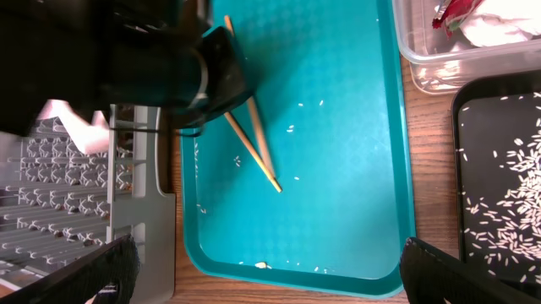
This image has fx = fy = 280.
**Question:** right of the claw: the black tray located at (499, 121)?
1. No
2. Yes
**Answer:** 2

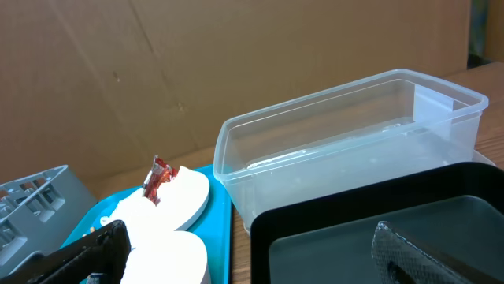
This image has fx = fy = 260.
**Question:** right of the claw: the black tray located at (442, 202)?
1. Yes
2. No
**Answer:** 1

